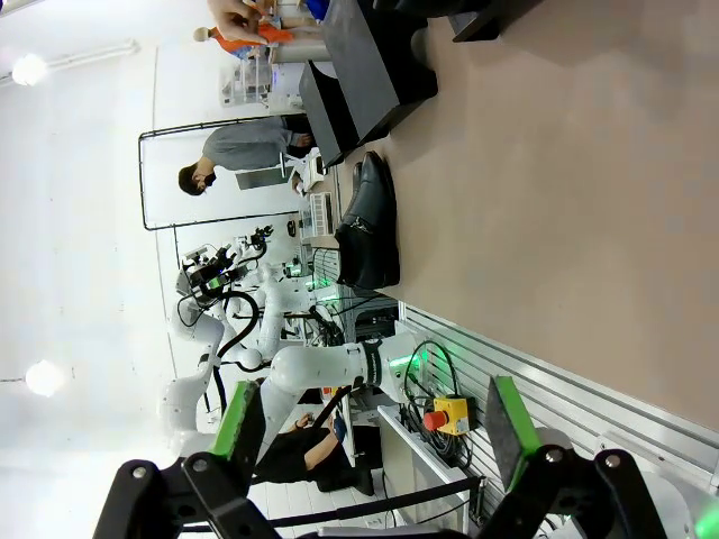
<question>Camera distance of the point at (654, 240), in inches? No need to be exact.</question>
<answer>9 in</answer>
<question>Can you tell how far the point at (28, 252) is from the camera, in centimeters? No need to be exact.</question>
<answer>410 cm</answer>
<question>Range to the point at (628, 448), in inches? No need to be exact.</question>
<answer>16 in</answer>
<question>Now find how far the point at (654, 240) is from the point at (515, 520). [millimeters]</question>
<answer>251 mm</answer>
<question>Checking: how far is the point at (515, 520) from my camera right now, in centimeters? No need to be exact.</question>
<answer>8 cm</answer>
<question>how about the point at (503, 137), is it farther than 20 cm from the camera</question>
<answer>yes</answer>
